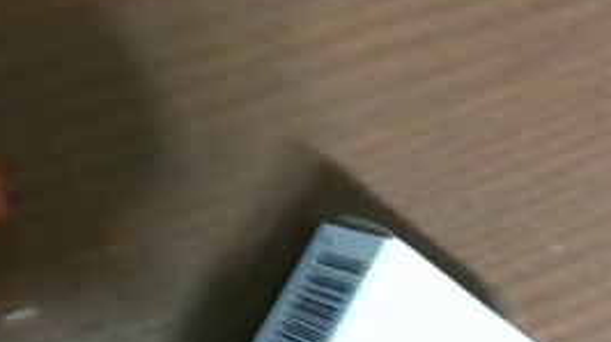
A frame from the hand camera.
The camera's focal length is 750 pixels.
1. Say whether the spot at 102,301 sits closer to the lens than the spot at 368,60 does.
yes
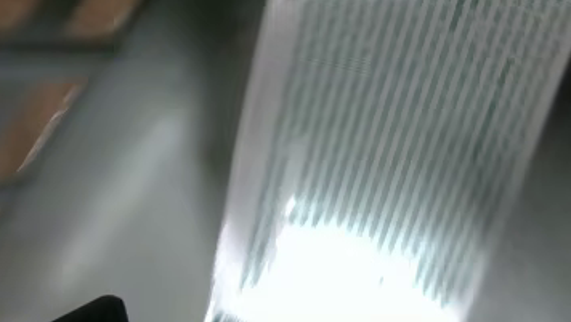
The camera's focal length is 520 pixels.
2. Say whether the spot at 501,101 sits closer to the lens than the spot at 130,169 does.
yes
